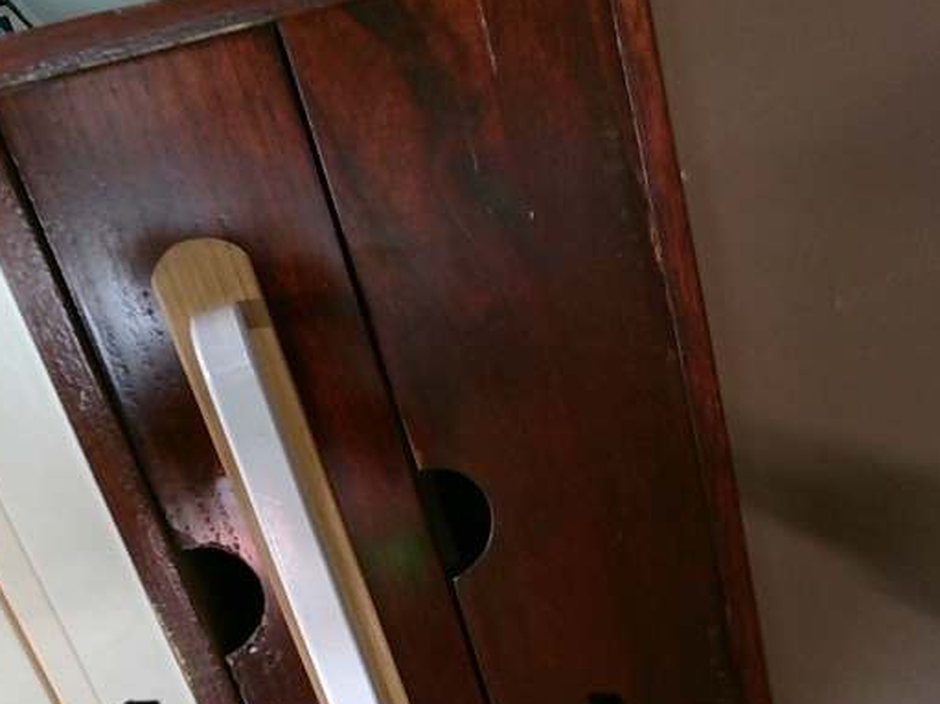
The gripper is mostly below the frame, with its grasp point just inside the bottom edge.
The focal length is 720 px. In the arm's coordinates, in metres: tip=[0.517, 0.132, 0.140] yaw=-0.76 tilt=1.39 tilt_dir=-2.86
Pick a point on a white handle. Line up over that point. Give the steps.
White handle: at (295, 545)
Spot straight below the gripper: (914, 464)
Gap right in the picture: about -0.043 m
Gap up in the picture: about -0.027 m
Picture right, in the arm's axes = (cos(yaw), sin(yaw)) = (cos(-0.76), sin(-0.76)) = (0.725, -0.689)
Picture up, in the arm's axes = (-sin(yaw), cos(yaw)) = (0.689, 0.725)
Move = gap right * picture right + gap up * picture up = -0.043 * (0.725, -0.689) + (-0.027) * (0.689, 0.725) = (-0.050, 0.010) m
New position = tip + move = (0.517, 0.132) + (-0.050, 0.010) = (0.467, 0.142) m
Distance to move = sqrt((-0.050)^2 + 0.010^2) = 0.051 m
Lined up before moving (within 0.02 m)? 0.051 >= 0.02, so no
